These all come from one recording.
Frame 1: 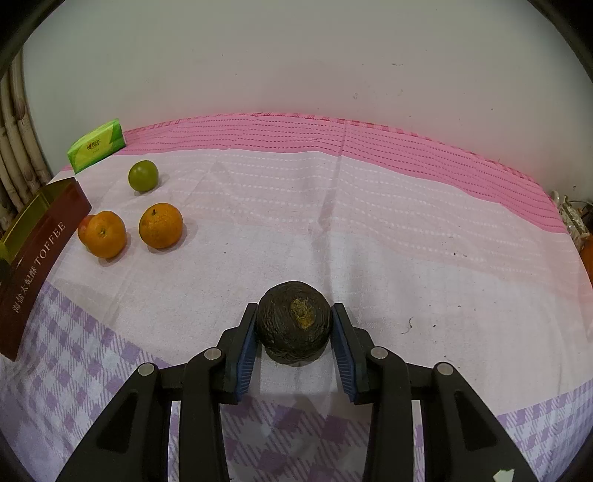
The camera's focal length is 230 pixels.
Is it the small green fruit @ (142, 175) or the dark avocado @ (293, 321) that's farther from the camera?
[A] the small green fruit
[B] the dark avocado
A
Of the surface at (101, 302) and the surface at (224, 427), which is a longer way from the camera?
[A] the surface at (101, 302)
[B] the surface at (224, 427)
A
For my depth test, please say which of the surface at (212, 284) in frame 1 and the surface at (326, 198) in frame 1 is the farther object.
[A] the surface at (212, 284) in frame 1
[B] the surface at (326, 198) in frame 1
B
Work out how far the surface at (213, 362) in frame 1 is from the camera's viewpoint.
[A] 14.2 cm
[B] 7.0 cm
B
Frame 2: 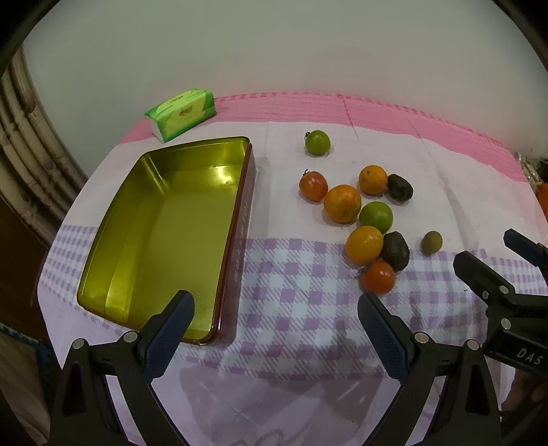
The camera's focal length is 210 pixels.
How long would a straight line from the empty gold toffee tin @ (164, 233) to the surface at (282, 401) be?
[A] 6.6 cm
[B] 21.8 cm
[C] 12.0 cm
B
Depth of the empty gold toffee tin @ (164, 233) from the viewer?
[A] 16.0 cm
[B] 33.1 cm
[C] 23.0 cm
C
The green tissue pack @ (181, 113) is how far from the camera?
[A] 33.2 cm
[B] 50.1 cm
A
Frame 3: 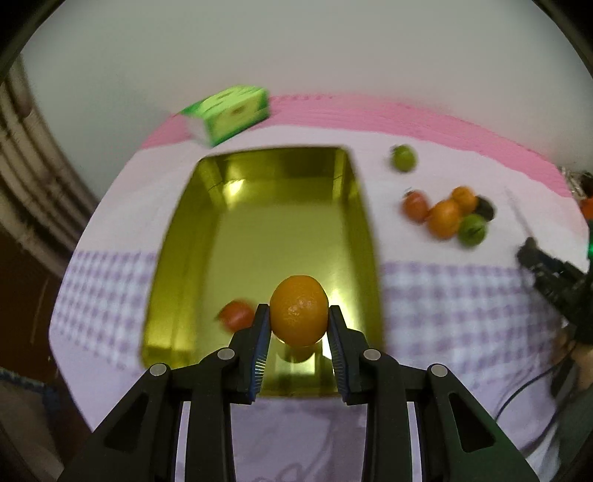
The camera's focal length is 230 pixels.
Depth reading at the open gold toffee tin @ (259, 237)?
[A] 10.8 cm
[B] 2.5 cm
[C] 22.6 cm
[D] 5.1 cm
C
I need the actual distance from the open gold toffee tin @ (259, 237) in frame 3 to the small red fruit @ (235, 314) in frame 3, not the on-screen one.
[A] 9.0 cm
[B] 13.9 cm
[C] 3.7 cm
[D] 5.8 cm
A
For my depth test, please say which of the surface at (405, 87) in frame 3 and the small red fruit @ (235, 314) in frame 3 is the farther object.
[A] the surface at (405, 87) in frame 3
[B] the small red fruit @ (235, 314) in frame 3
A
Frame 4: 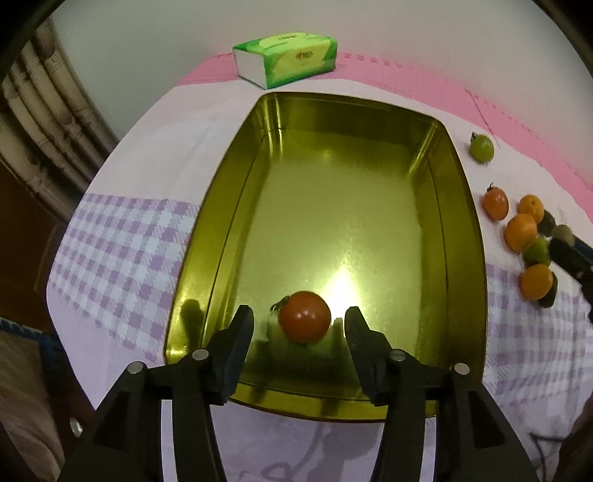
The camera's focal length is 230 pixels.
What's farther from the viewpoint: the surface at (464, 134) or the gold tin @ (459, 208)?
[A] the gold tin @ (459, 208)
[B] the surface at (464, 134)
B
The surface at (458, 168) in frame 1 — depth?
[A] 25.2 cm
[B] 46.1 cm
A
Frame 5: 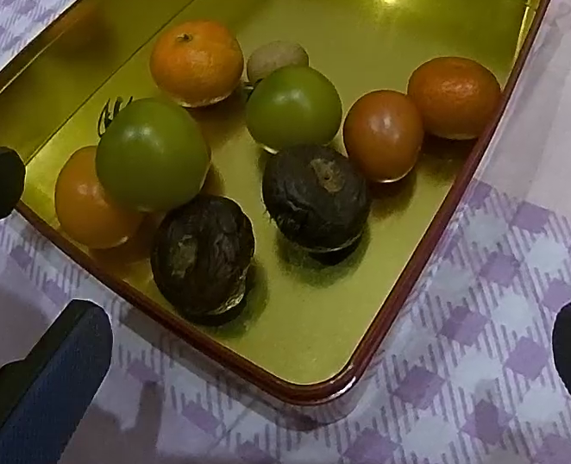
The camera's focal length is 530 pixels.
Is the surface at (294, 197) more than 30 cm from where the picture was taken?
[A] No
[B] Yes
A
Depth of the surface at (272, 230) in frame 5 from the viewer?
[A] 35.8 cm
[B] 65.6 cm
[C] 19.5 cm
C
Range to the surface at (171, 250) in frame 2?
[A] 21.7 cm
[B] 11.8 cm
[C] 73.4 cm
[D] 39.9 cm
A
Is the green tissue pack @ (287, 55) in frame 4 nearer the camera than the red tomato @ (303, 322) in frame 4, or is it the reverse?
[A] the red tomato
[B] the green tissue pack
A
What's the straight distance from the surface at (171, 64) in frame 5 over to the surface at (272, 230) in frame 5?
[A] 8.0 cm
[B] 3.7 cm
A
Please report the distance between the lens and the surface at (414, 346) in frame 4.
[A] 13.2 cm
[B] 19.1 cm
A
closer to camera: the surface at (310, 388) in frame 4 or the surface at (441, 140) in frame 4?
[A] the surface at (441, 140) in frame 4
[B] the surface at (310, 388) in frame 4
B
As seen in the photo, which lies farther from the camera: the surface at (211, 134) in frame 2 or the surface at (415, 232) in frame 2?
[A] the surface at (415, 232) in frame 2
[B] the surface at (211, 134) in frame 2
B
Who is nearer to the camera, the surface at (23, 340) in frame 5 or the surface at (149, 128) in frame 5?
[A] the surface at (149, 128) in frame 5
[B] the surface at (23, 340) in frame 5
A
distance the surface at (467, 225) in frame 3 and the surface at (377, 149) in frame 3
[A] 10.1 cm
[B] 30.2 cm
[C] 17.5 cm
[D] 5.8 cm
C
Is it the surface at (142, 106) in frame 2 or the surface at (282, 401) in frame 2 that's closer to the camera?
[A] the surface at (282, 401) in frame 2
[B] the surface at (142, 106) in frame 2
A
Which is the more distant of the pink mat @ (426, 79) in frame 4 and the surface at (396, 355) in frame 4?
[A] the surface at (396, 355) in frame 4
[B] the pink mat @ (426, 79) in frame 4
B
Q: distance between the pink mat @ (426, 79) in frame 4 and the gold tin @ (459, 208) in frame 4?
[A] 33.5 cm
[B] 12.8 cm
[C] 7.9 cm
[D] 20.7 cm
A
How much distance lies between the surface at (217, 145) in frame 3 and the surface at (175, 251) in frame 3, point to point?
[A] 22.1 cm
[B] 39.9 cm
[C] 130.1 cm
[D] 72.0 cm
A
